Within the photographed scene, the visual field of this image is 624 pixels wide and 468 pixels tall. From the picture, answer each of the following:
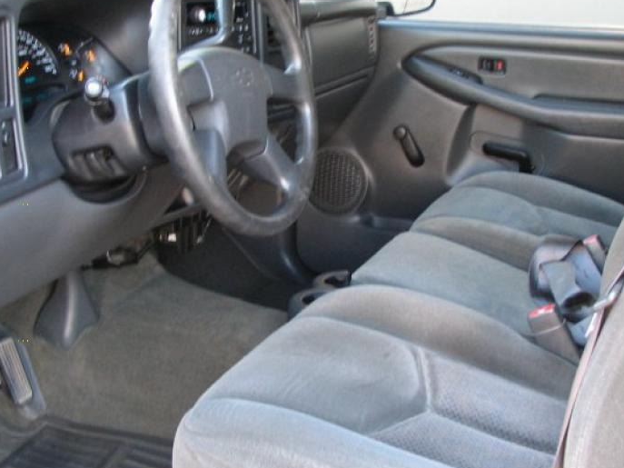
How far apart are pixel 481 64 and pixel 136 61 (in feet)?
3.77

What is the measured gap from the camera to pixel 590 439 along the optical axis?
0.88m

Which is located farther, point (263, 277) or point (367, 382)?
point (263, 277)

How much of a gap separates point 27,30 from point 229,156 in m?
0.42

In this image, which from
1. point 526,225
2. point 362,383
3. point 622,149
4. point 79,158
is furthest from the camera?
point 622,149

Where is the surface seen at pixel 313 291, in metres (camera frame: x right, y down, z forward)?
(0.00, 0.15, 2.39)

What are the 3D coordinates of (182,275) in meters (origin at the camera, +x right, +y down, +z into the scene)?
(-0.36, 0.12, 2.58)

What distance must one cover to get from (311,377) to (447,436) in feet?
0.69

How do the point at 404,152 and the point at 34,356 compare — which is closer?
the point at 34,356

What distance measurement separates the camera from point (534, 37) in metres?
2.50

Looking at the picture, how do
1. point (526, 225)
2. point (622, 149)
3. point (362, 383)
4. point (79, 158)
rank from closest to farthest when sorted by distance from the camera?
point (362, 383)
point (79, 158)
point (526, 225)
point (622, 149)

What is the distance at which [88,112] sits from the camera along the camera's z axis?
1.52 m

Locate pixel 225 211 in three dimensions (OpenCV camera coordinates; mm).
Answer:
(-134, -35, 1439)

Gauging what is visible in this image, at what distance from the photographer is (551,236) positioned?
171 cm

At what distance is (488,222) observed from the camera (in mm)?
1986

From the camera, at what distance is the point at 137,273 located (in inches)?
98.1

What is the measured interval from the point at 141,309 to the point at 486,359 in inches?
43.7

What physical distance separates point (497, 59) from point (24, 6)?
145 centimetres

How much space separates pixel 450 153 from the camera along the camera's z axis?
2.60 m

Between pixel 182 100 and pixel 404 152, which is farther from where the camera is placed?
pixel 404 152

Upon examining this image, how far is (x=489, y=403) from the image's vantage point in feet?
4.31

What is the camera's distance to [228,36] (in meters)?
1.64

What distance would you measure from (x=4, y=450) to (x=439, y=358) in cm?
109
